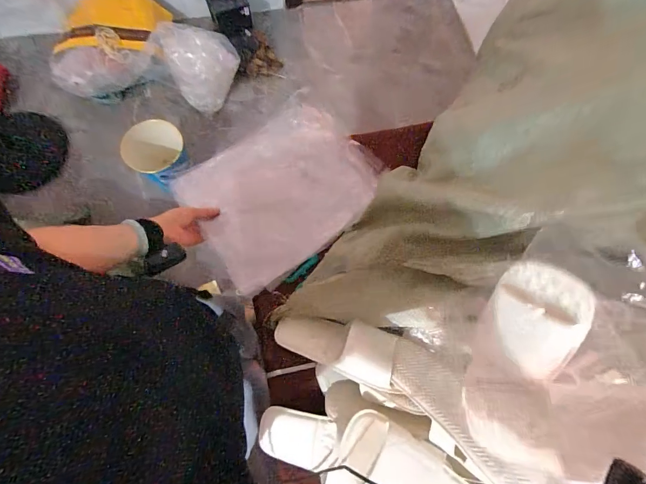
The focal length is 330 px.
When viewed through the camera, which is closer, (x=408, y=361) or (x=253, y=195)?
(x=408, y=361)

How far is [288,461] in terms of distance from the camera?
594 mm

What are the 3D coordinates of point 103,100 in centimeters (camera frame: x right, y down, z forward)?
(-107.7, -69.6, 162.9)

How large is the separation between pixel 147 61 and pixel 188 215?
123.6 cm

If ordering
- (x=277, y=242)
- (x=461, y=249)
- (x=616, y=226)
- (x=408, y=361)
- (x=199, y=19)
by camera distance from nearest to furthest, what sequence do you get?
(x=616, y=226) → (x=461, y=249) → (x=408, y=361) → (x=277, y=242) → (x=199, y=19)

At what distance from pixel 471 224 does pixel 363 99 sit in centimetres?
198.5

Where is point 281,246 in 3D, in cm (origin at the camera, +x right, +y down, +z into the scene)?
(-8.8, 0.8, 70.5)

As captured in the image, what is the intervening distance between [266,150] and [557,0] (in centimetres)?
59.4

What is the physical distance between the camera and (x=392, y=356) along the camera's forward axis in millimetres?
586

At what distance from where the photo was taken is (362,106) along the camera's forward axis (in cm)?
227.4

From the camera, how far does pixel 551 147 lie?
50.2 cm

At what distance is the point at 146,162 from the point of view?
1.649 meters

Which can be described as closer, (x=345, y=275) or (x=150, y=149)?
(x=345, y=275)

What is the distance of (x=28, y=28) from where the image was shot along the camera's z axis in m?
1.725

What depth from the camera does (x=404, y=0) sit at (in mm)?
1996

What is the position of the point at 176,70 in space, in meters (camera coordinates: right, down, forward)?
(-0.661, -0.772, 1.495)

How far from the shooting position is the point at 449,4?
1932 millimetres

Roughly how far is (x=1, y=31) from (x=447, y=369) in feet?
8.376

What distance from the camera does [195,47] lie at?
138.9 centimetres

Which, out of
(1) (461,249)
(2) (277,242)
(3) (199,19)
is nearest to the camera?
(1) (461,249)

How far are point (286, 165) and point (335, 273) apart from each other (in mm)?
274

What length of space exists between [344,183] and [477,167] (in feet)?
0.882

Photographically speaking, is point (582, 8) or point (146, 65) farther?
point (146, 65)
